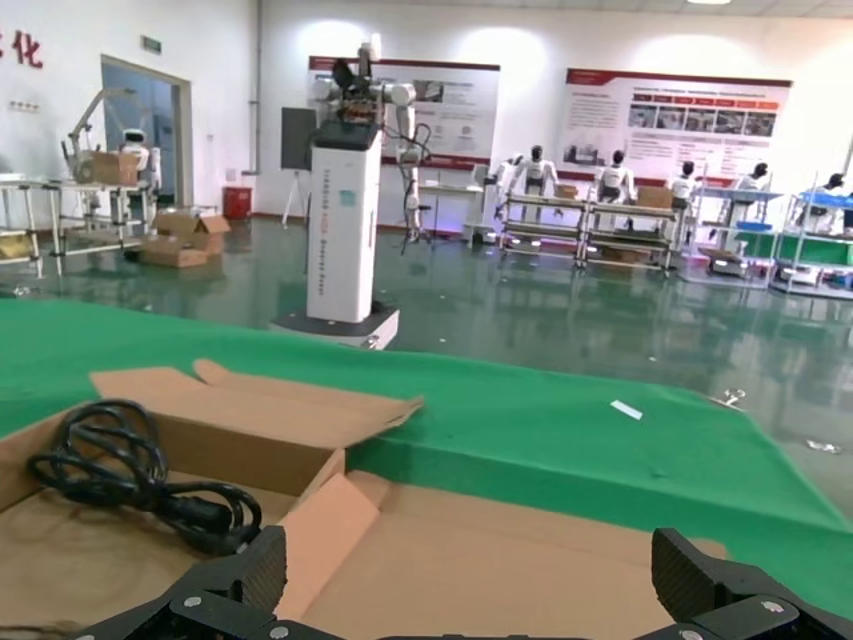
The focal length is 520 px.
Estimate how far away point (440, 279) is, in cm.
487.2
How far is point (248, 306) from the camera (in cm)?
379.7
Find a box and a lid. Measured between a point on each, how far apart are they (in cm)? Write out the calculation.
Box: pixel (649, 196), depth: about 567.5 cm
Lid: pixel (317, 423), depth: about 53.2 cm
Gap in the image plane: about 292.3 cm
Depth gap = 567.5 - 53.2 = 514.3 cm
Straight-line distance = sqrt(gap in the image plane^2 + depth gap^2) = sqrt(292.3^2 + 514.3^2) = 591.6 cm
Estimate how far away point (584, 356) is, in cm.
325.8
